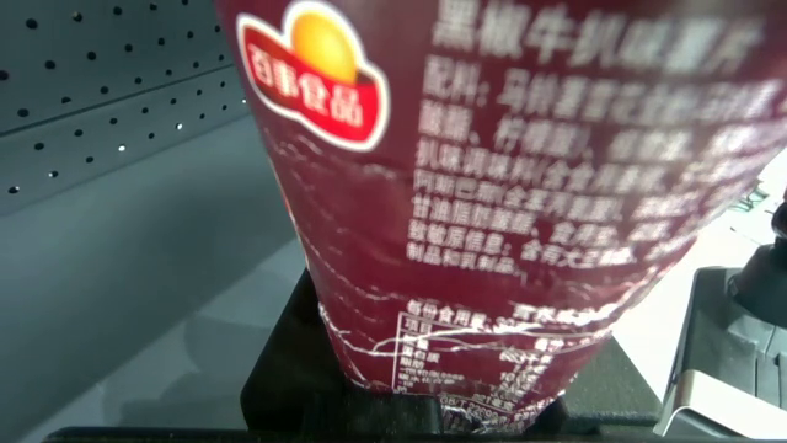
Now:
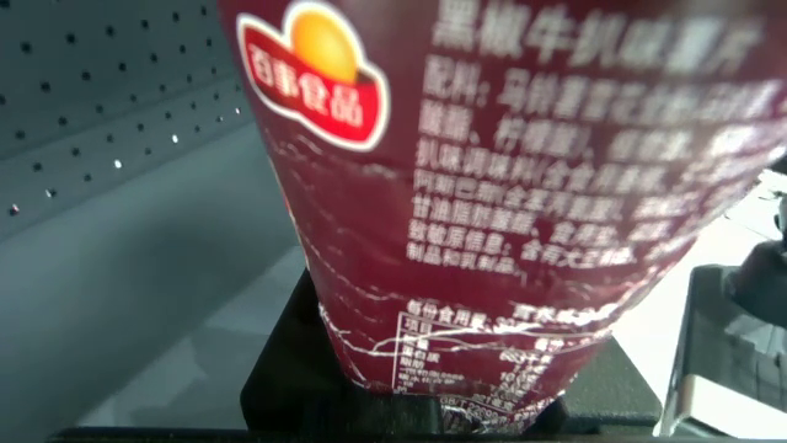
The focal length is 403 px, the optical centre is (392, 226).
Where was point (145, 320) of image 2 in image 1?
[145, 302]
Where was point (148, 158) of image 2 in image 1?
[151, 142]
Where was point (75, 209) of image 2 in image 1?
[77, 192]
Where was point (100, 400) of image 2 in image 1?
[98, 380]
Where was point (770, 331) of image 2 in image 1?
[771, 331]
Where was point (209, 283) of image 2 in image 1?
[211, 268]
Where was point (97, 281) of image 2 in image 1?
[98, 262]
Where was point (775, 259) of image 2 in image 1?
[776, 259]
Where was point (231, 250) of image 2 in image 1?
[234, 236]
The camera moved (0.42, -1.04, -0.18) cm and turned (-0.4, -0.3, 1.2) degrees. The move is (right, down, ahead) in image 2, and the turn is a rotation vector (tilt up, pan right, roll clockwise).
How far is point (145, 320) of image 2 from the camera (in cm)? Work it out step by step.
Match in image 1: (145, 302)
Lens distortion: small
With the camera's turn undone = (145, 302) rotated by (0.4, 0.3, -1.2) degrees = (150, 304)
Disparity in y = 304 - 320 = -16 px
Pixels from centre = 304 - 226 = 78 px
Depth = (focal length × move down - pixels from centre × move ahead) / disparity = (403 × (-1.04) - 78 × (-0.18)) / (-16) = (-419.12 - (-14.04)) / (-16) = -405.08 / (-16) = 25.3 cm
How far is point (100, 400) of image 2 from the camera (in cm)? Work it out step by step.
Match in image 1: (98, 380)
Lens distortion: small
With the camera's turn undone = (98, 380) rotated by (0.4, 0.3, -1.2) degrees = (105, 382)
Disparity in y = 382 - 400 = -18 px
Pixels from centre = 382 - 226 = 156 px
Depth = (focal length × move down - pixels from centre × move ahead) / disparity = (403 × (-1.04) - 156 × (-0.18)) / (-18) = (-419.12 - (-28.08)) / (-18) = -391.04 / (-18) = 21.7 cm
